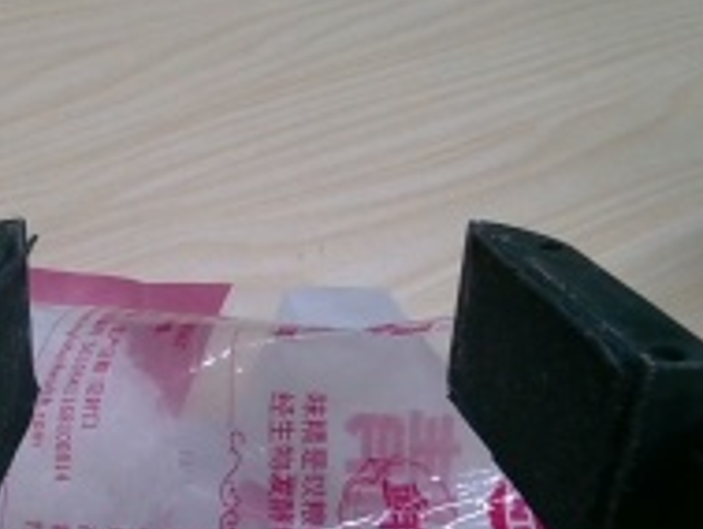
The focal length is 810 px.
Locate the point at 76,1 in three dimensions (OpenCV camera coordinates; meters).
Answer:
(-0.115, -0.111, 0.326)

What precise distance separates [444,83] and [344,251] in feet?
0.357

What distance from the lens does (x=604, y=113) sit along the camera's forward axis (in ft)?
1.151

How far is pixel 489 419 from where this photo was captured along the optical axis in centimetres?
10.2

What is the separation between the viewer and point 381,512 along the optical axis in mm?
143

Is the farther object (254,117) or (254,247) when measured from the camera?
(254,117)

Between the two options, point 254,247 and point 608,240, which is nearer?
point 254,247

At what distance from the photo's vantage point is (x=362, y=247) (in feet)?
0.882

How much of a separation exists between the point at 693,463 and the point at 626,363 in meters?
0.011

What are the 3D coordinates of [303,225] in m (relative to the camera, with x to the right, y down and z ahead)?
(-0.017, -0.013, 0.269)

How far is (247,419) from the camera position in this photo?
0.143m

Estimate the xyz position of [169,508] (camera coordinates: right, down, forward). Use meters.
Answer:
(-0.032, 0.043, 0.139)

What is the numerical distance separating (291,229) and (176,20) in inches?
4.83

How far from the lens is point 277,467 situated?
0.142 meters

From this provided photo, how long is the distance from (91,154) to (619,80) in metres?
0.227

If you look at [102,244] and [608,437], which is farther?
[102,244]

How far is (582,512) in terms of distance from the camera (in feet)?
0.279

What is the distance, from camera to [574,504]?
0.284 feet

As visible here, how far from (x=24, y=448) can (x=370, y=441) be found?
63mm

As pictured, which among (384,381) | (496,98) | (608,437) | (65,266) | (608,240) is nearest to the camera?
(608,437)

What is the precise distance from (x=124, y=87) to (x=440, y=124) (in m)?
0.121

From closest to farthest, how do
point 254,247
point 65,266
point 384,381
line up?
point 384,381
point 65,266
point 254,247

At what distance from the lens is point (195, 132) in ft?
0.945
